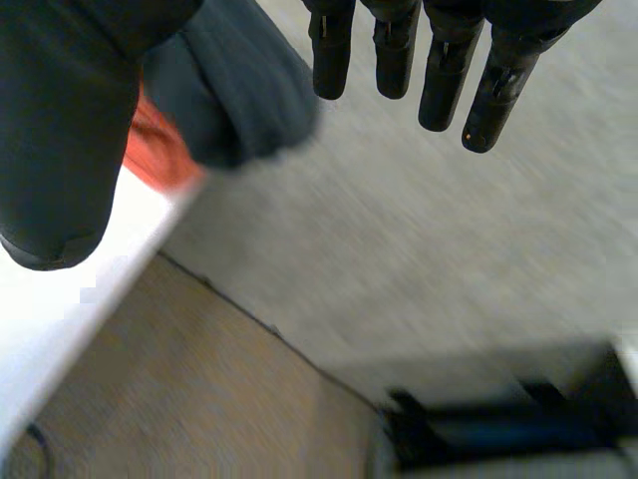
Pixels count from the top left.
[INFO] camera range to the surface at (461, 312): 1.022m
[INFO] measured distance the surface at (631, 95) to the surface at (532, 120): 0.137m
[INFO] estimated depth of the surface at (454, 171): 0.746m
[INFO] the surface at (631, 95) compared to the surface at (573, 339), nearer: The surface at (631, 95)
